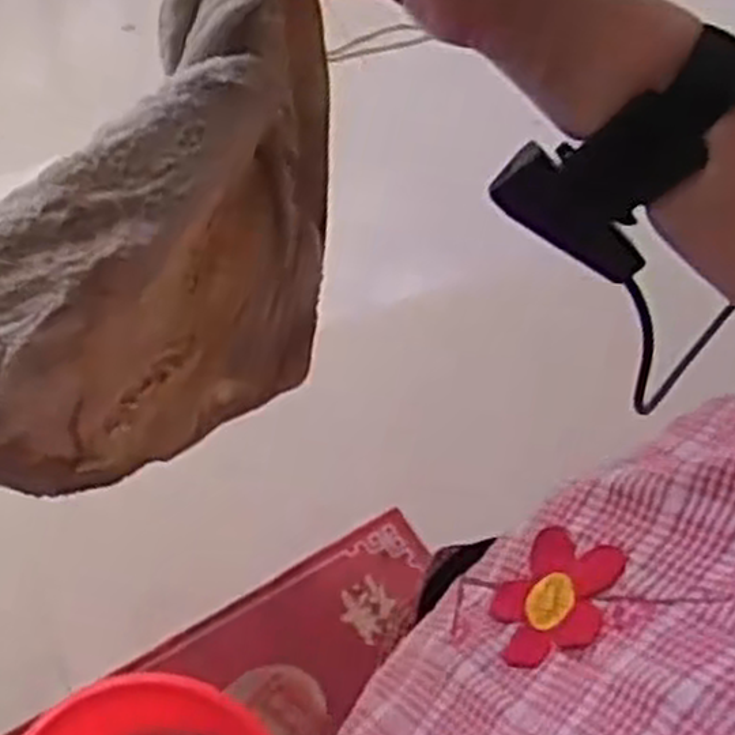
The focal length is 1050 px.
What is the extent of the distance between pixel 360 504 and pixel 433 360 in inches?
8.86

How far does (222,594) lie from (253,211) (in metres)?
1.03

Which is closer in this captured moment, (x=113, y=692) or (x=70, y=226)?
(x=70, y=226)

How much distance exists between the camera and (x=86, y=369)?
1.258ft

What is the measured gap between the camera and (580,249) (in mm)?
477

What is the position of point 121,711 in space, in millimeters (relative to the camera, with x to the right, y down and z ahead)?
(-252, 353, 1036)

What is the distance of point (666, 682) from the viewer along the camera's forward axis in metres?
0.25

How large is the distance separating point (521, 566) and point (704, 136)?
0.19 meters

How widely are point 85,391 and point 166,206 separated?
0.08 metres

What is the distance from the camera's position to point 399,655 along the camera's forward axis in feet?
1.14

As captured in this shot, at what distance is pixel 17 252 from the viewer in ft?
1.20

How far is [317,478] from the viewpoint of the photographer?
1.42m

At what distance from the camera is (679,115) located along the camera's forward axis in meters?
0.42

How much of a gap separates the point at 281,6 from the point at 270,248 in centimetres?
11.0

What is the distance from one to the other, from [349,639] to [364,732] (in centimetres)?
105.5

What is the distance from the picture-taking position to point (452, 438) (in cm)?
140.8

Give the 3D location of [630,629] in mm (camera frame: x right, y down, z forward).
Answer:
(68, 69, 282)

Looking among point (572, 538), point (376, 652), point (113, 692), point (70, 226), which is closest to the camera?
point (572, 538)

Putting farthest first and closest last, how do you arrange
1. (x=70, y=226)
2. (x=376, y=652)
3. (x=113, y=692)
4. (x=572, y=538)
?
(x=376, y=652), (x=113, y=692), (x=70, y=226), (x=572, y=538)

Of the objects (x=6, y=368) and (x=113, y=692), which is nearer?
(x=6, y=368)

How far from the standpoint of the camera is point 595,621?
29.3 centimetres

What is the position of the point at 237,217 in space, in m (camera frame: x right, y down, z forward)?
(-0.058, -0.065, 0.460)

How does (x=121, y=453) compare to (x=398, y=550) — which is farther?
(x=398, y=550)
